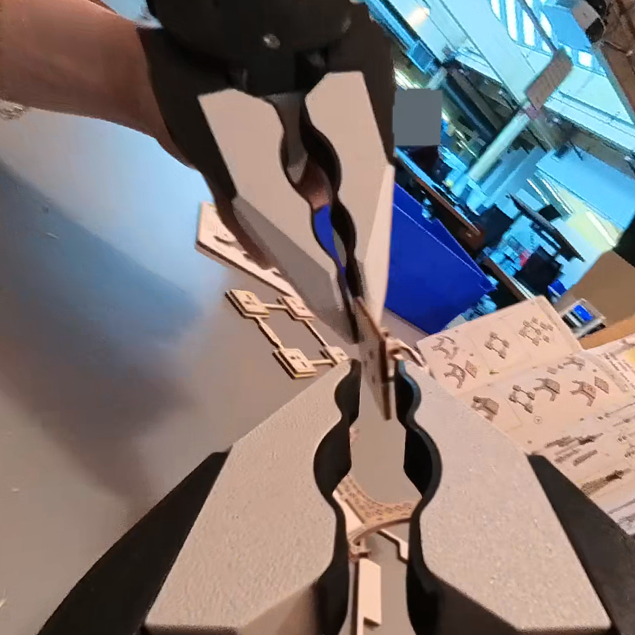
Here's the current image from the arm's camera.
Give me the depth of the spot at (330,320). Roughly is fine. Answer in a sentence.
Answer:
Measured from the camera, the spot at (330,320) is 17 centimeters away.
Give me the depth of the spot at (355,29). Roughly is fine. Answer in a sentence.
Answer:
Measured from the camera, the spot at (355,29) is 21 centimeters away.
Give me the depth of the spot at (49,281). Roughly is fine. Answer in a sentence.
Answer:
Measured from the camera, the spot at (49,281) is 25 centimeters away.
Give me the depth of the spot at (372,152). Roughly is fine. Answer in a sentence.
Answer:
Measured from the camera, the spot at (372,152) is 19 centimeters away.
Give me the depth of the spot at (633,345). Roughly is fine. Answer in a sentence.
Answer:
Measured from the camera, the spot at (633,345) is 47 centimeters away.
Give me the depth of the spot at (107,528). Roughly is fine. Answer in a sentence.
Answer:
Measured from the camera, the spot at (107,528) is 16 centimeters away.
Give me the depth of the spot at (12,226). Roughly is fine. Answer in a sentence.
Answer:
From the viewpoint of this photo, the spot at (12,226) is 27 centimeters away.
